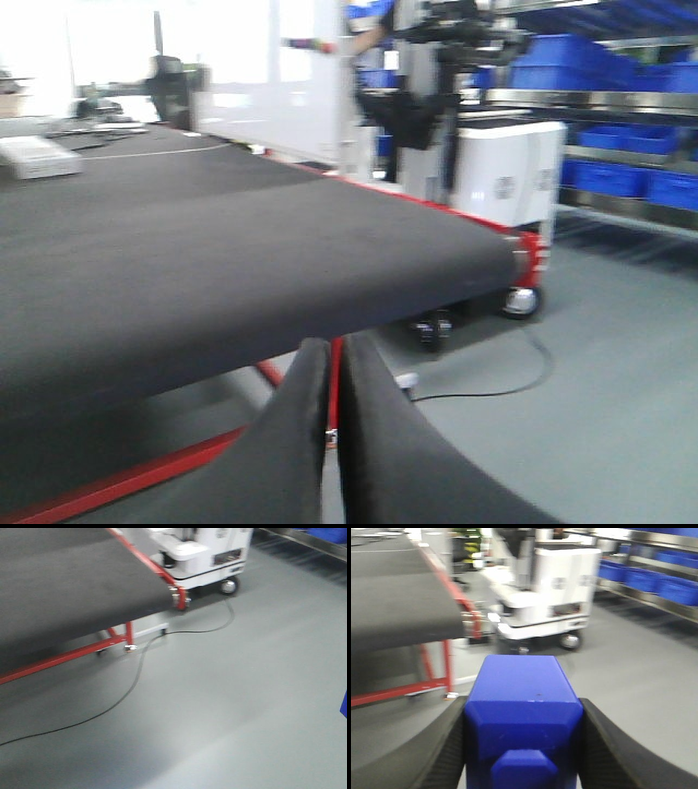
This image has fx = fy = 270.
How far does point 596,653 lie from the point of view of this shot?
Answer:
~2.31 m
How distant is point 550,625 from point 505,612?
Answer:
~0.36 m
Which of these two is further from the camera: point 612,637, point 623,671?
Answer:
Point 612,637
Estimate, in the real 3D scene, the distance from point 623,671 to point 445,680.
Answer:
~1.32 m
Distance of point 445,680 from the lens?
Answer:
~1.63 m
How far away does point 550,625 sit from the point where this was shot?
Answer:
~2.08 m
In terms of depth, which comes first from the camera: point 505,612 or point 397,707?
Answer:
Point 397,707
